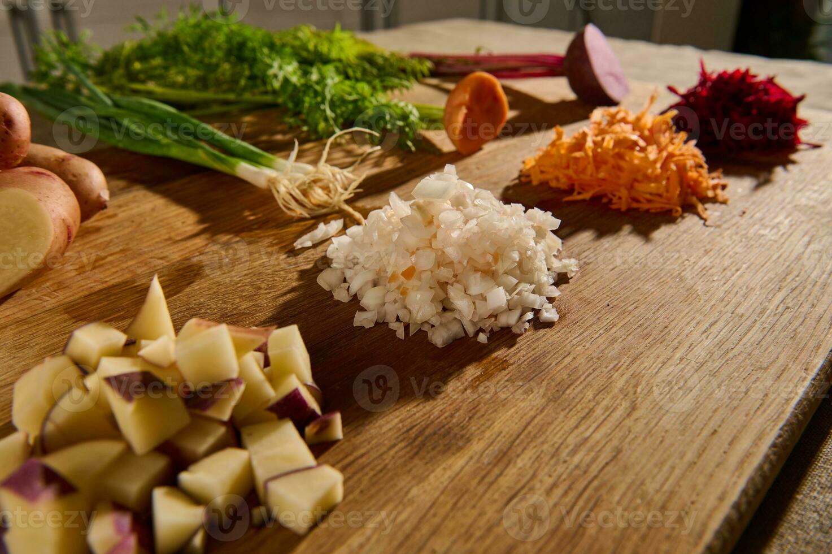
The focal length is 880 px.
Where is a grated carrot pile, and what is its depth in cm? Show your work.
Position in the image: (629, 163)
Opposite edges: (526, 160), (727, 183)
Span in pixels = √((727 − 526)² + (183 − 160)²) = 202 px
Physical span ≈ 12.2 cm
Depth = focal length × physical span ÷ span in pixels = 880 × 12.2 ÷ 202 = 53.1 cm
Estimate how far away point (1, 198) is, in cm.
44.1
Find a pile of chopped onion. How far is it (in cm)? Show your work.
Position in the image: (448, 262)
Opposite edges: (318, 277), (575, 262)
Span in pixels = √((575 − 318)² + (277 − 262)²) = 257 px
Physical span ≈ 12.4 cm
Depth = focal length × physical span ÷ span in pixels = 880 × 12.4 ÷ 257 = 42.5 cm
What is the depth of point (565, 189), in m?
0.550
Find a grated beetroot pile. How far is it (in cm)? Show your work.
Position in the image: (739, 113)
Opposite edges: (672, 105), (807, 123)
Span in pixels = √((807 − 672)² + (123 − 105)²) = 136 px
Physical span ≈ 9.3 cm
Depth = focal length × physical span ÷ span in pixels = 880 × 9.3 ÷ 136 = 60.2 cm
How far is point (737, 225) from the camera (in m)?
0.511
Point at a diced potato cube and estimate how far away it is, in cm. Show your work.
Position in the image: (274, 451)
Opposite edges: (251, 464), (300, 436)
Span in pixels = √((300 − 251)² + (464 − 436)²) = 56 px
Physical span ≈ 2.2 cm
Depth = focal length × physical span ÷ span in pixels = 880 × 2.2 ÷ 56 = 34.6 cm
